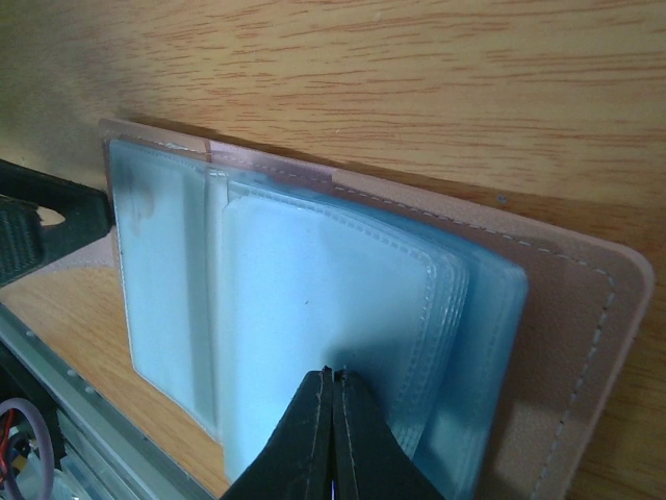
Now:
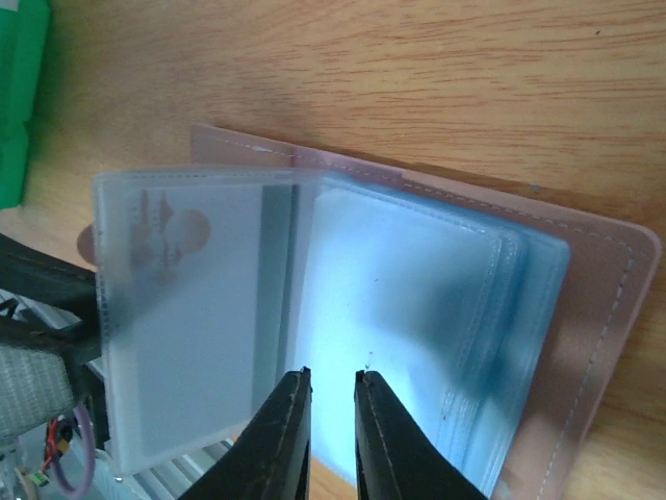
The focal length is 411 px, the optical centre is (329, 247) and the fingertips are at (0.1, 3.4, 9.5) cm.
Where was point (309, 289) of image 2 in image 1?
[230, 316]
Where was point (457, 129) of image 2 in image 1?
[403, 123]
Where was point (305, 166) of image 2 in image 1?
[224, 166]
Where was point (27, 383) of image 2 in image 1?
out of view
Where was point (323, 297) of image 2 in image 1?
[247, 325]
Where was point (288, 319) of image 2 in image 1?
[215, 351]
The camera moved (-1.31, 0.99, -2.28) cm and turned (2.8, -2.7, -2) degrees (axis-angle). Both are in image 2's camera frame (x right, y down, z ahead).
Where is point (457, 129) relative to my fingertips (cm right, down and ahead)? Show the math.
Same point in image 1: (403, 123)
Lens distortion: small
Without the rotation = (403, 123) rotated by (-2.8, 2.7, 2) degrees = (426, 146)
Shift in x = 426 - 457 = -31 px
Pixels from centre = 426 - 329 = 97 px
Depth = (focal length * move right - pixels from centre * move ahead) / shift = (411 * (-1.31) - 97 * (-2.28)) / (-31) = (-538.41 - (-221.16)) / (-31) = -317.25 / (-31) = 10.2 cm
Right of the camera = (x - centre x) * depth / focal length = (457 - 329) * 10.2 / 411 = 3.2 cm
Down from the camera = (y - centre y) * depth / focal length = (129 - 247) * 10.2 / 411 = -2.9 cm
Offset = (right, down, depth) - fingertips = (3.2, -2.9, 10.2) - (0.1, 3.4, 9.5) = (3.1, -6.3, 0.7) cm
Between the fingers? no
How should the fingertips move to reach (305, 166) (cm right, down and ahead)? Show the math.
Same point in image 1: (224, 166)
Lens distortion: small
Without the rotation = (224, 166) rotated by (-2.8, 2.7, 2) degrees = (248, 184)
Shift in x = 248 - 305 = -57 px
Pixels from centre = 248 - 329 = -81 px
Depth = (focal length * move right - pixels from centre * move ahead) / shift = (411 * (-1.31) - (-81) * (-2.28)) / (-57) = (-538.41 - 184.68) / (-57) = -723.09 / (-57) = 12.7 cm
Right of the camera = (x - centre x) * depth / focal length = (305 - 329) * 12.7 / 411 = -0.7 cm
Down from the camera = (y - centre y) * depth / focal length = (166 - 247) * 12.7 / 411 = -2.5 cm
Offset = (right, down, depth) - fingertips = (-0.7, -2.5, 12.7) - (0.1, 3.4, 9.5) = (-0.8, -5.9, 3.2) cm
Between the fingers? no
